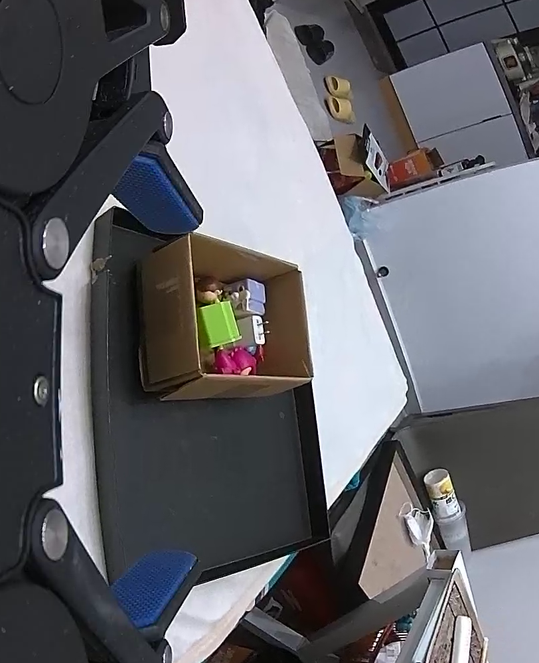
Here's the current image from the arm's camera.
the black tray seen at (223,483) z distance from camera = 597 mm
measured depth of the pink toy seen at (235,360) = 607 mm
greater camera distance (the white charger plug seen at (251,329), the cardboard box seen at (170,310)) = the white charger plug
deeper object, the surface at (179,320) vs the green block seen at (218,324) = the green block seen at (218,324)
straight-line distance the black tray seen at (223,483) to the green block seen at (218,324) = 197 mm
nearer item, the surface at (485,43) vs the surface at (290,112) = the surface at (290,112)
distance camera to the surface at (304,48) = 2110 mm
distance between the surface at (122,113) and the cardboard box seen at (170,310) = 433 mm
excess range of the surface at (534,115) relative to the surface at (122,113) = 2469 mm
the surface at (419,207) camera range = 1828 mm
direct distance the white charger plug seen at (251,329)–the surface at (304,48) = 2030 mm
